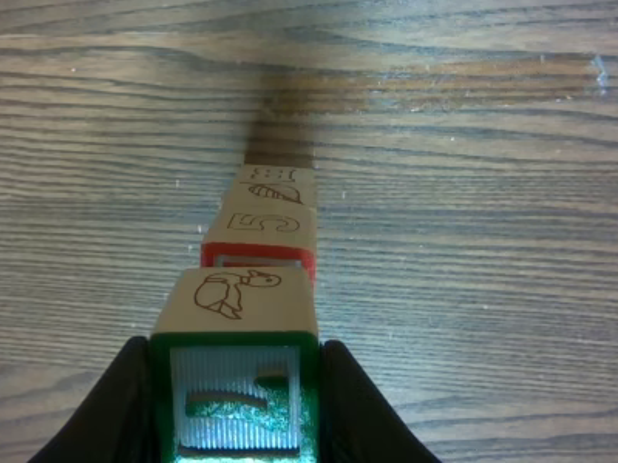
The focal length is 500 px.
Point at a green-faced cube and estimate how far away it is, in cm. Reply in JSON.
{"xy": [235, 346], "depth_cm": 8.4}
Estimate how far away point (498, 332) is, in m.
0.22
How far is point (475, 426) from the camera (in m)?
0.23
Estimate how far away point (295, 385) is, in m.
0.08
